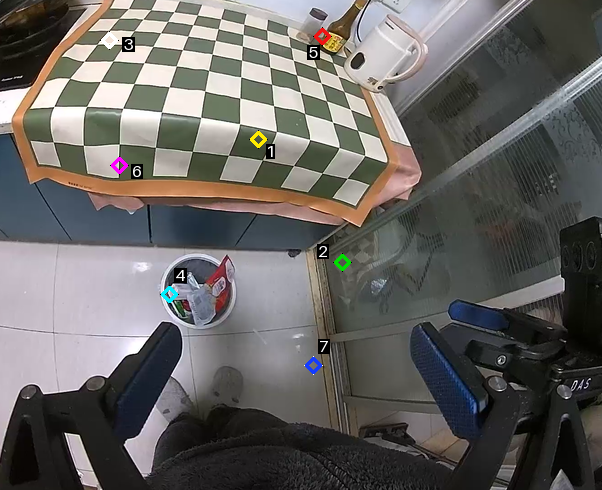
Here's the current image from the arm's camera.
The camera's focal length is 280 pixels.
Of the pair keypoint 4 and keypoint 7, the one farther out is keypoint 7.
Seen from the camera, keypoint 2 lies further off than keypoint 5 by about 59.7 cm.
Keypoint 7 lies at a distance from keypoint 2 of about 50.6 cm.
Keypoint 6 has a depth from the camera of 44.9 cm.
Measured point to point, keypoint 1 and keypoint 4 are 61.6 cm apart.
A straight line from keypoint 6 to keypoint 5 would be 71.7 cm long.
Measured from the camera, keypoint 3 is 40.3 cm away.
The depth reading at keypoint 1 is 49.8 cm.
